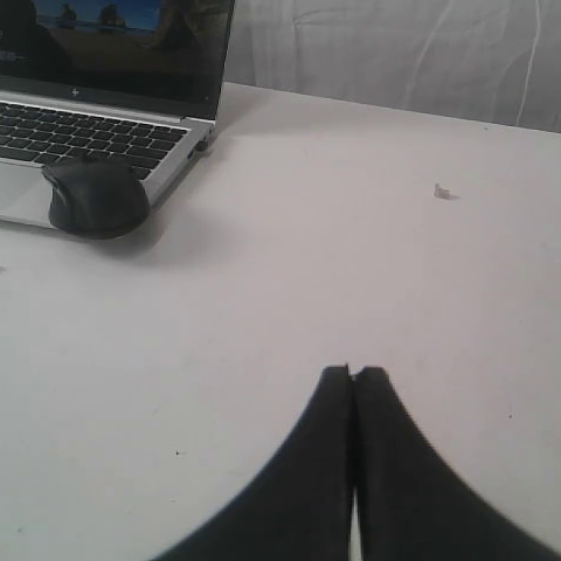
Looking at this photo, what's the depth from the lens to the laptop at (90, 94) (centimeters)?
61.5 cm
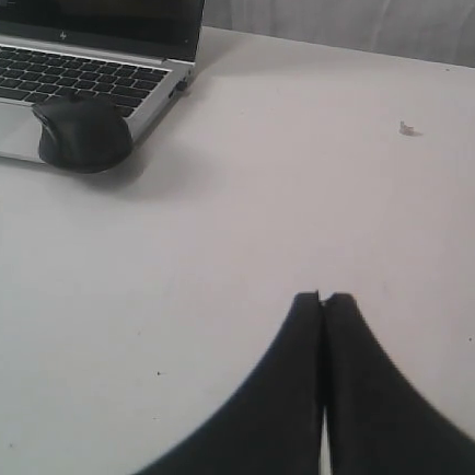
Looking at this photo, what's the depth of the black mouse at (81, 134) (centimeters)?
42.1 cm
